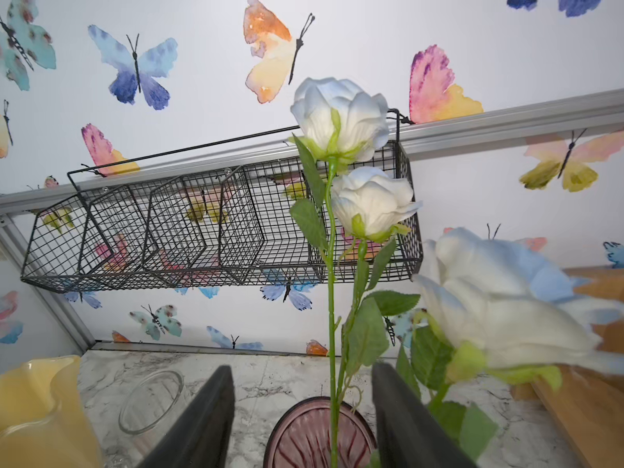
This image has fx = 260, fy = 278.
Query: Please determine how far apart the surface at (224, 75) and the purple ribbed vase near (319, 439) are. A rough figure will do.
Result: 440 millimetres
Query: Is the separation between the surface at (232, 217) and the camera under 600 millimetres? Return a boolean.
Result: True
